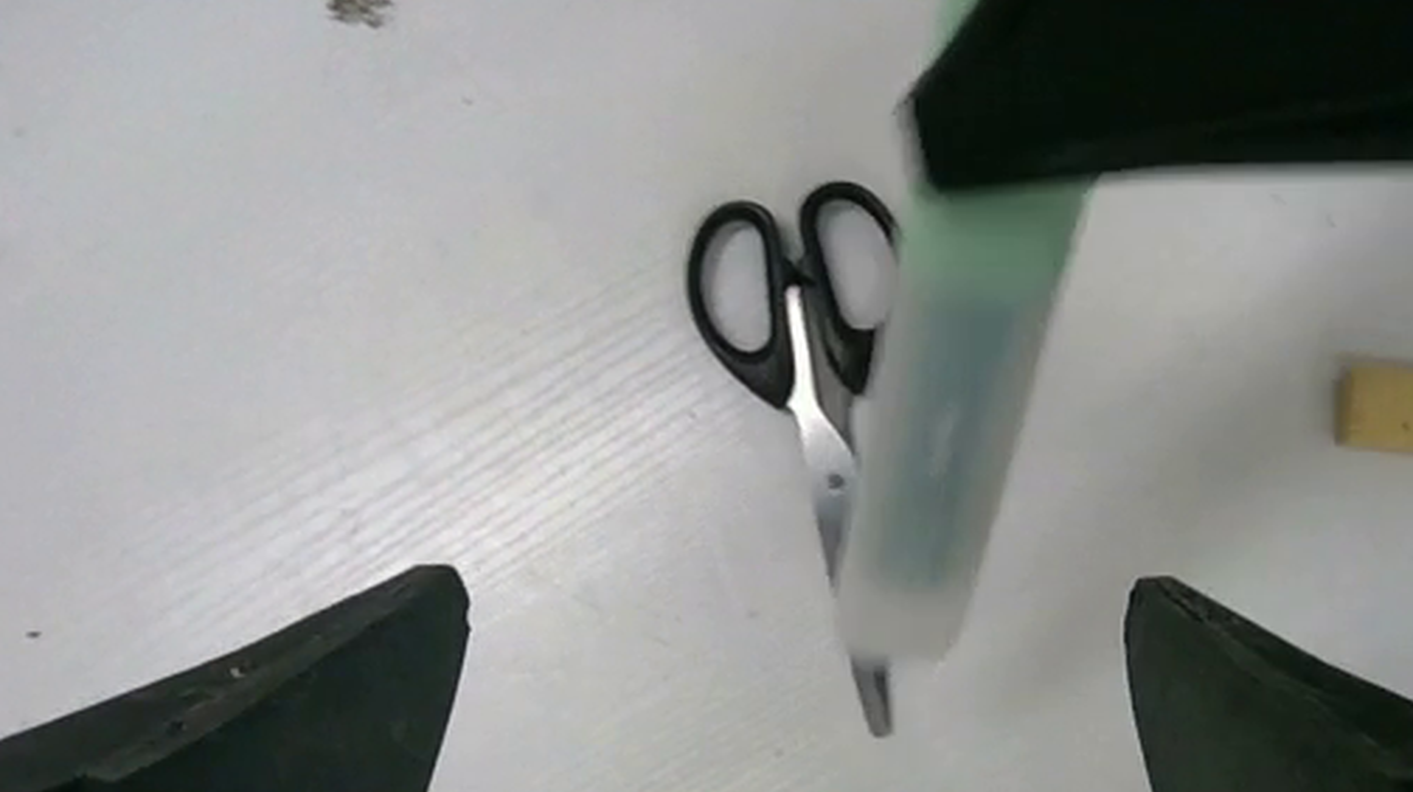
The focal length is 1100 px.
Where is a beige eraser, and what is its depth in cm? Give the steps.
Location: (1397, 408)
Edge pixels: (1401, 453), (1410, 367)
Span in the image = sqrt((1410 - 1401)^2 + (453 - 367)^2) = 86 px
True span: about 2.4 cm
Depth = focal length * true span / span in the image = 1100 * 2.4 / 86 = 30.7 cm
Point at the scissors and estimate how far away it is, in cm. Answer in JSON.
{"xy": [813, 366], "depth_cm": 31.5}
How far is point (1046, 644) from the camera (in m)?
0.31
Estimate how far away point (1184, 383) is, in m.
0.31
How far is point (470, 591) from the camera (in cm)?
31.6
